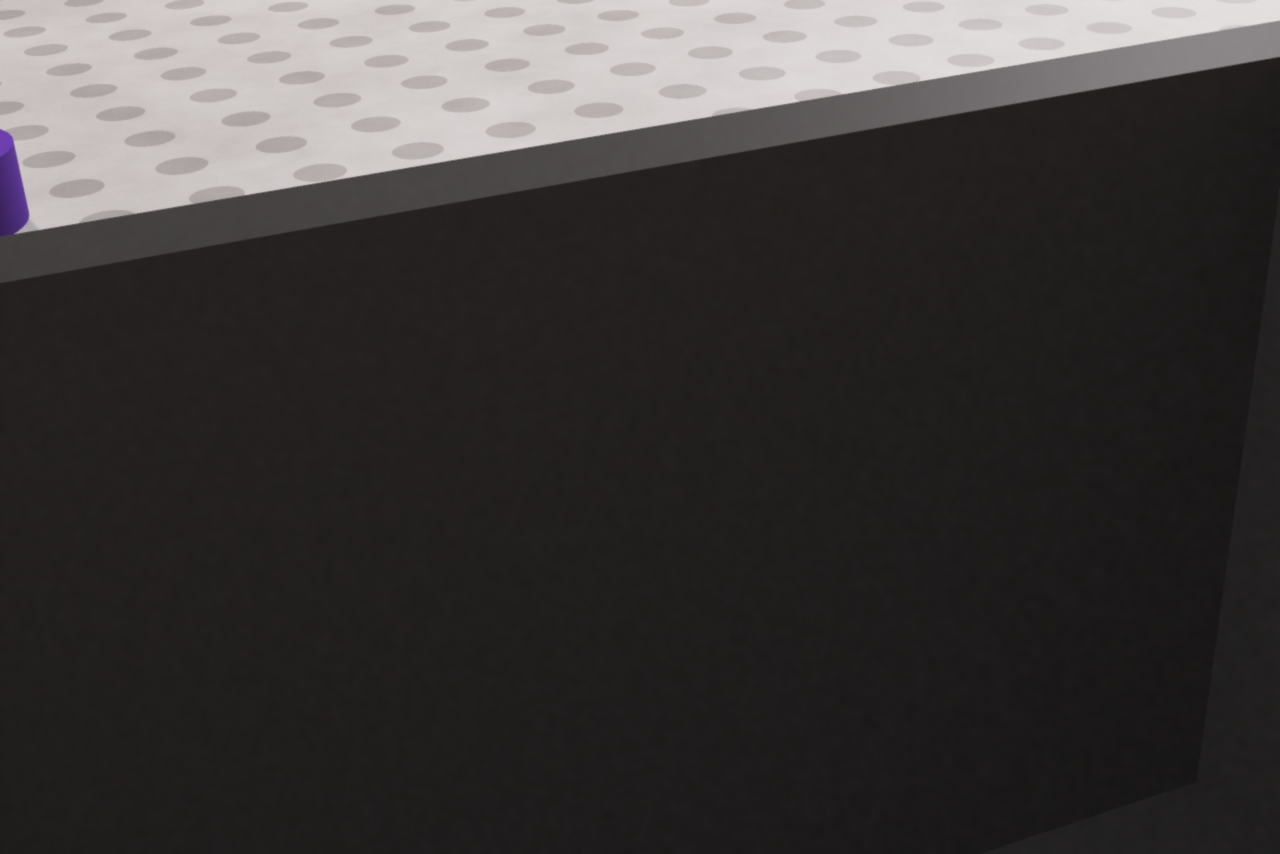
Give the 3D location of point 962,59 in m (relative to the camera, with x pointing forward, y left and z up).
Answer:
(0.634, -0.117, 0.133)

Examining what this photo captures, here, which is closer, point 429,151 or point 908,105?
point 908,105

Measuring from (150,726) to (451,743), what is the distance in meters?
0.037

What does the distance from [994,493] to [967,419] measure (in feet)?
0.043

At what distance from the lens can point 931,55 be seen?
640mm

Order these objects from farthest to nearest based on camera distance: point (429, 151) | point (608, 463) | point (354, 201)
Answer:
1. point (429, 151)
2. point (608, 463)
3. point (354, 201)

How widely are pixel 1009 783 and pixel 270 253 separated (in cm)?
14.1

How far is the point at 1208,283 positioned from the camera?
232 mm

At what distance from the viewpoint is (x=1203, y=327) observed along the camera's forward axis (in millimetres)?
235

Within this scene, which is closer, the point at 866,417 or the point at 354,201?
the point at 354,201

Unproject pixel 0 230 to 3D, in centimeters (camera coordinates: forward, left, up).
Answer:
(28.4, 10.4, 3.2)

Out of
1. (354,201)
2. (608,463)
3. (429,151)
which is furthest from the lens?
(429,151)

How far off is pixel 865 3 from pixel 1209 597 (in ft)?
1.609

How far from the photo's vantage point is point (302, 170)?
556 mm

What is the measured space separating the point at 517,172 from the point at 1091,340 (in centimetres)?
8.2

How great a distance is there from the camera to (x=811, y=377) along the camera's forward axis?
213mm

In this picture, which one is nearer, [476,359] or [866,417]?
[476,359]

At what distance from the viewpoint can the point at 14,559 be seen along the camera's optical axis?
0.603 ft

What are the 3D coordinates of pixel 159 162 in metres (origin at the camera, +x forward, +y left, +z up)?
(0.568, 0.156, 0.086)

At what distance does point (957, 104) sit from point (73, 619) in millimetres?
117

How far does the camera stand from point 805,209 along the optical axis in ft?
0.665

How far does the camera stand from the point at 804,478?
0.220 metres

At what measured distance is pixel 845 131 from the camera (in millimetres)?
201
